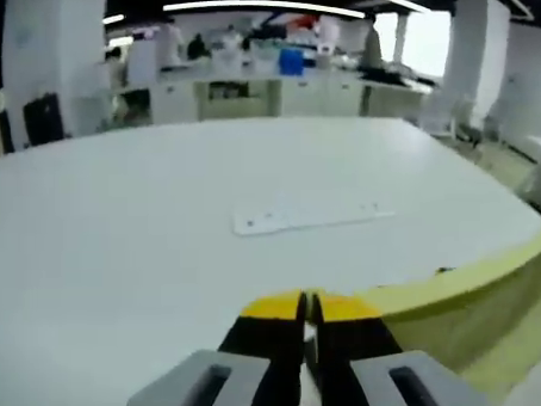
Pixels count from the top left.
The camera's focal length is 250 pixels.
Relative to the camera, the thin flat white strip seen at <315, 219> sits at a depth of 41.5 centimetres.
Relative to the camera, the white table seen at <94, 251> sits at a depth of 34.1 centimetres.
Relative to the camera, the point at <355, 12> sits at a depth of 506.3 centimetres.
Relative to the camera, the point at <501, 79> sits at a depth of 250.9 centimetres.
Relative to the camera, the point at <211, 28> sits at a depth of 519.2 centimetres.
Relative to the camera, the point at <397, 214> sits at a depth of 42.2 centimetres.
